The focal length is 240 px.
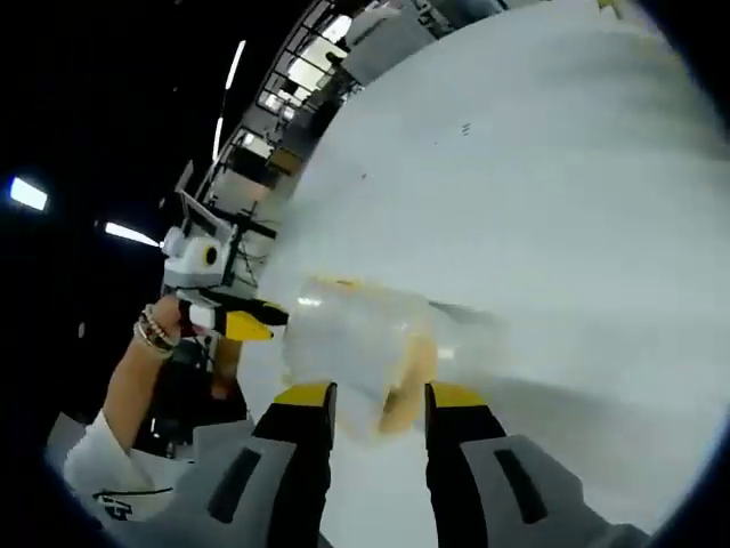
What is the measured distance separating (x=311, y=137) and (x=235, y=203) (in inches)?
104.65

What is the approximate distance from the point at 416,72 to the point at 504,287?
0.624 meters

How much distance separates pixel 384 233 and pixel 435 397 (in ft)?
0.814

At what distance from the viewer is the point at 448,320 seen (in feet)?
0.666

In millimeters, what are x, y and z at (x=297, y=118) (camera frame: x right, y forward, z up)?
(-1777, 4451, 3660)

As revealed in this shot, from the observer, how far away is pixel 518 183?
186 mm

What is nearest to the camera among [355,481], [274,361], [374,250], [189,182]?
[355,481]

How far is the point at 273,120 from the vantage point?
15.810 feet

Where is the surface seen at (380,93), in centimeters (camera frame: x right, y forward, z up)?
(1.8, 59.8, 58.1)

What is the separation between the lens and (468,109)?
0.269 meters

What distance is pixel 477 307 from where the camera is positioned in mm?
186

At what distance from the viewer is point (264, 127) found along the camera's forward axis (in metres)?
4.892

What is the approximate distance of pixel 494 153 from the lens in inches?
8.50

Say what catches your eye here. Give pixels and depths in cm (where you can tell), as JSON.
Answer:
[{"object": "table", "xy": [548, 171], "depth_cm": 16.3}, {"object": "container", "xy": [365, 343]}, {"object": "beaded bracelet", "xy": [152, 331]}]

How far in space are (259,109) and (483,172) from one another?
6.783 metres

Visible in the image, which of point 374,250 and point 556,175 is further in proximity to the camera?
point 374,250

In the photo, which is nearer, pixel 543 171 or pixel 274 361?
pixel 543 171

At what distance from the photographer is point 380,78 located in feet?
2.254
